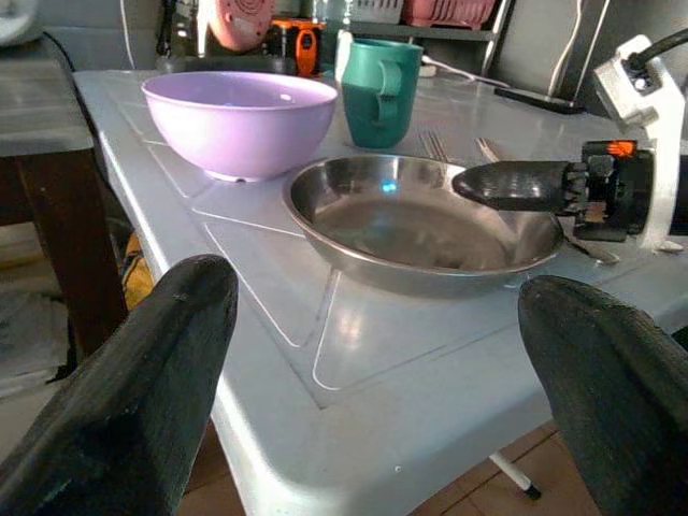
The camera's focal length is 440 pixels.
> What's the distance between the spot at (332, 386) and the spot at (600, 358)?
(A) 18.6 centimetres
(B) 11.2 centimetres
B
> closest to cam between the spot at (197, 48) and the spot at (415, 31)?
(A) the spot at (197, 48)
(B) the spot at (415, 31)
A
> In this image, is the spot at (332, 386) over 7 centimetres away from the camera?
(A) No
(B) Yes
B
